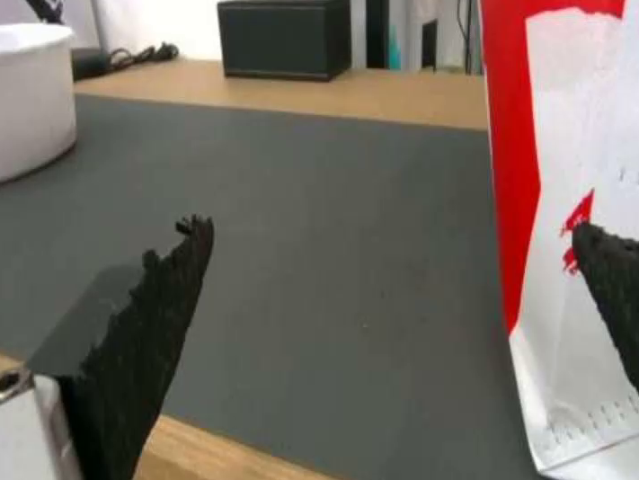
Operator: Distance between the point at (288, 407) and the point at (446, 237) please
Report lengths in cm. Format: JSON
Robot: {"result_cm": 16.7}
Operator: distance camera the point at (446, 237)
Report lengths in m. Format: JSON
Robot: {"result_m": 0.330}
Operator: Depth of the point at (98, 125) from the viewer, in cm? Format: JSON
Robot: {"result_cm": 61.3}
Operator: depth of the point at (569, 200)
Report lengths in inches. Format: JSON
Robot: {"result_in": 6.1}
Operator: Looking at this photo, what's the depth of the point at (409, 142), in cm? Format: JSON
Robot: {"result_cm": 48.6}
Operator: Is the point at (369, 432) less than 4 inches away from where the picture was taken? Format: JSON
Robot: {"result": false}
